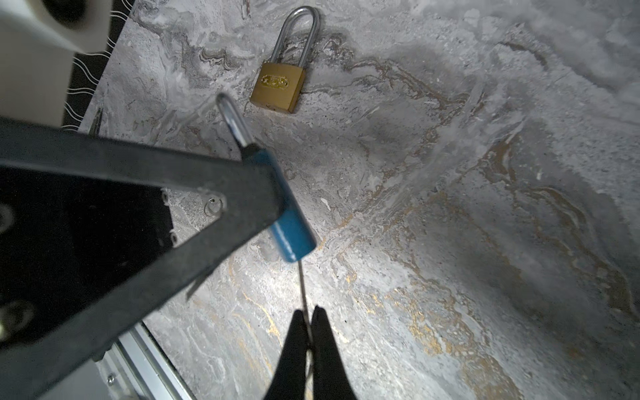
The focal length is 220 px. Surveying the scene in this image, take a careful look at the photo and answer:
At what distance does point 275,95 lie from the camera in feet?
0.796

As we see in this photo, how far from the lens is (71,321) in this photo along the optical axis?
50mm

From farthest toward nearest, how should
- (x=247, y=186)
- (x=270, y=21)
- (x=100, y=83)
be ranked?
(x=100, y=83)
(x=270, y=21)
(x=247, y=186)

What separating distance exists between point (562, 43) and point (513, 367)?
0.218m

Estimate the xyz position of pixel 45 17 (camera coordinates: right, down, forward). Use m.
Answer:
(-0.090, -0.057, 0.076)

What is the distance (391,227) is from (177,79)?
360 millimetres

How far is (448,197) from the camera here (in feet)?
0.584

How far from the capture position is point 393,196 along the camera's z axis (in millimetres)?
194

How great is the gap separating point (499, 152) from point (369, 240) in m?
0.117

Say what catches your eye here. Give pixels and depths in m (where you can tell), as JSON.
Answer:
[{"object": "key", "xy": [302, 283]}, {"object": "steel shackle", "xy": [230, 116]}, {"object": "brass padlock", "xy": [278, 87], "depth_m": 0.241}]

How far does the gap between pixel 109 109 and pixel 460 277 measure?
1.838 ft

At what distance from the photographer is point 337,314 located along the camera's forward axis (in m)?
0.198

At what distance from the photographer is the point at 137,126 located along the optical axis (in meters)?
0.359

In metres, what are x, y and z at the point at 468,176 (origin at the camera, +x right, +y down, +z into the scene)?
(0.125, -0.014, 0.175)

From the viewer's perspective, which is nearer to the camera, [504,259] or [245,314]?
[504,259]

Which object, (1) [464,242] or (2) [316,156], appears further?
(2) [316,156]

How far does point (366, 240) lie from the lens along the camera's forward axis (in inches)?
7.79

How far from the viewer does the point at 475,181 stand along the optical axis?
6.79 inches
